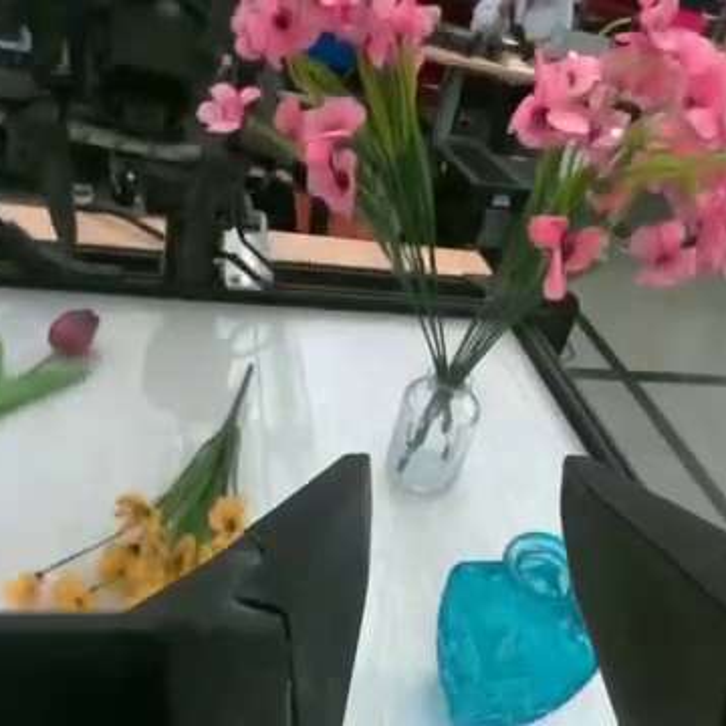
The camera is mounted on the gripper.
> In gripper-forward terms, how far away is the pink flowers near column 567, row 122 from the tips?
17.4 centimetres forward.
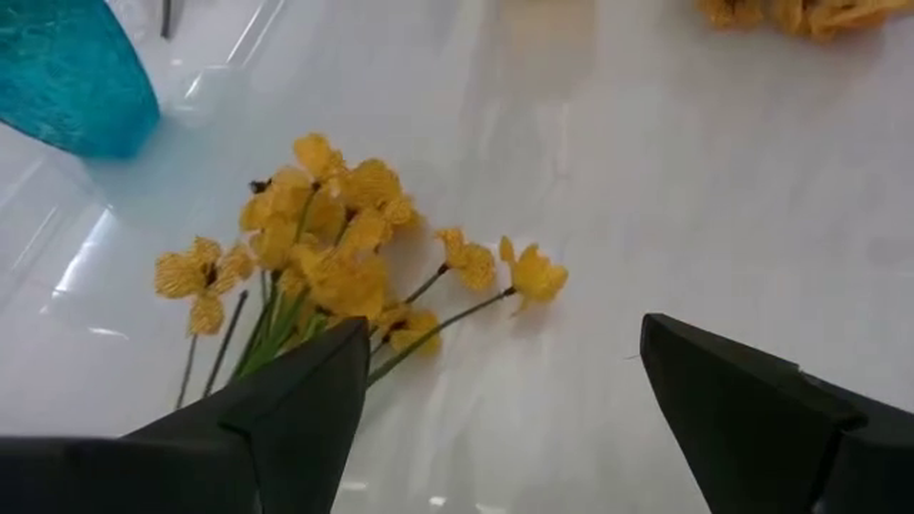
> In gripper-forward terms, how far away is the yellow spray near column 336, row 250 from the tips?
5.2 centimetres forward.
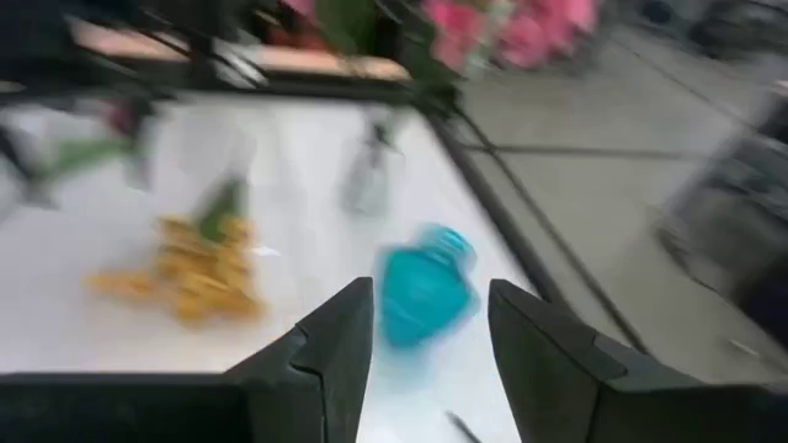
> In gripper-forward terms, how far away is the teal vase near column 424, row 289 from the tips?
18.0 centimetres forward.
